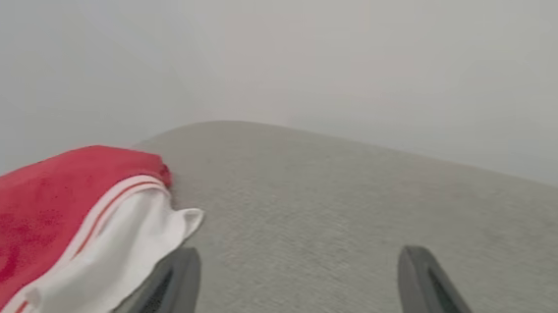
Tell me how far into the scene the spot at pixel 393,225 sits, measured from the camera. Close to 31.0 cm.
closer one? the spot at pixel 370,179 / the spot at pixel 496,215 The spot at pixel 496,215.
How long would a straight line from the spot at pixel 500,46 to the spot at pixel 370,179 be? Roughly 18.6 cm.
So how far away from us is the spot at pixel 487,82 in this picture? Roughly 46.2 cm.
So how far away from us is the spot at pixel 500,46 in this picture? Approximately 43.6 cm.
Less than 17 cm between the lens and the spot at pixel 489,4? no
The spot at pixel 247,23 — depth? Roughly 65.7 cm from the viewpoint.
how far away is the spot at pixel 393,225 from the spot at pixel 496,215 Looks like 6.5 cm.
